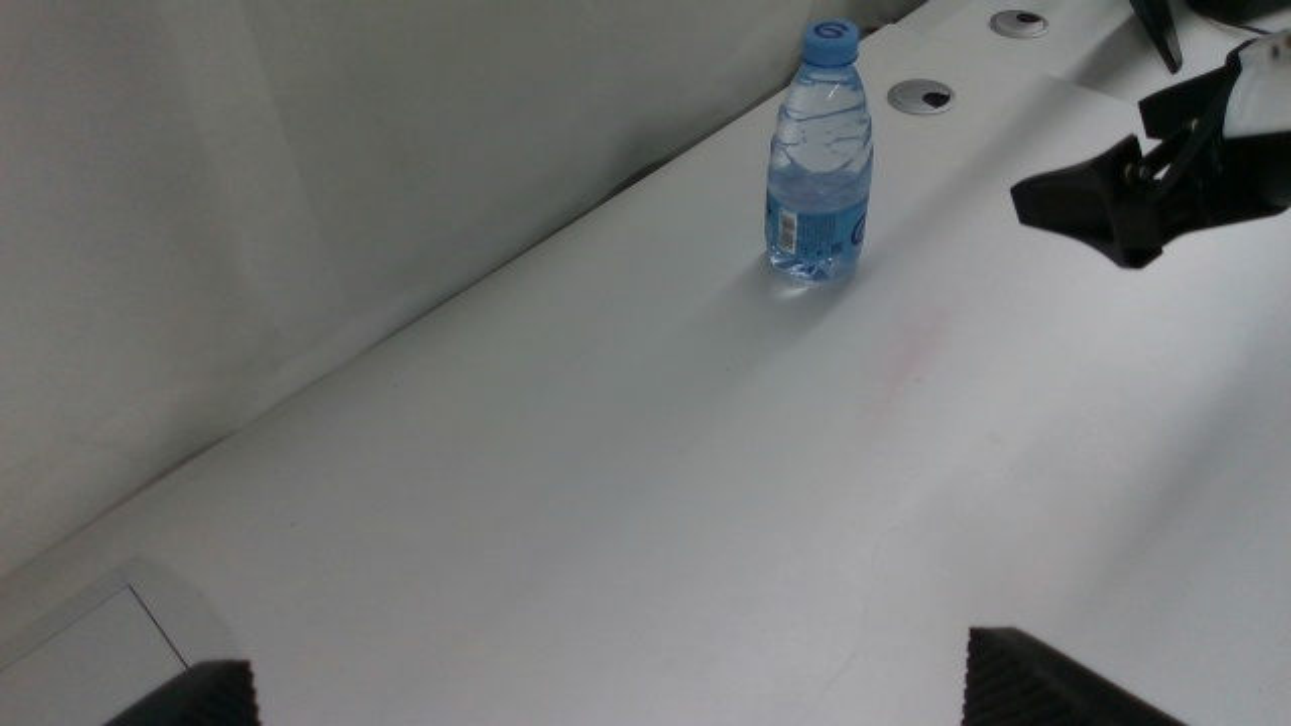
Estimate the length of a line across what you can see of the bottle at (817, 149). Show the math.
Actual size ≈ 5.8 cm
Endpoints: (772, 146), (873, 154)
Size in the image = sqrt((873 - 772)^2 + (154 - 146)^2) = 101 px
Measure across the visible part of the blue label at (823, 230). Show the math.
Actual size ≈ 6.0 cm
Endpoints: (765, 225), (861, 234)
Size in the image = sqrt((861 - 765)^2 + (234 - 225)^2) = 96 px
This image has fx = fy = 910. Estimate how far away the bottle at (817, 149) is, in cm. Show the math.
Depth = focal length * actual size / size in the image = 910 * 5.8 / 101 = 52.3 cm
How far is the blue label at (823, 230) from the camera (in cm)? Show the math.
Depth = focal length * actual size / size in the image = 910 * 6.0 / 96 = 56.9 cm
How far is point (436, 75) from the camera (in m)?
0.507
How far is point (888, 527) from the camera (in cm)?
46.9
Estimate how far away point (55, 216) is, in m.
0.388
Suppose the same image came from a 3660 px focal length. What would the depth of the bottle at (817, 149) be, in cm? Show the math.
Depth = focal length * actual size / size in the image = 3660 * 5.8 / 101 = 210.2 cm
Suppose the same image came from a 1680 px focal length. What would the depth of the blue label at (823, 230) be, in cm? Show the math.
Depth = focal length * actual size / size in the image = 1680 * 6.0 / 96 = 105.0 cm
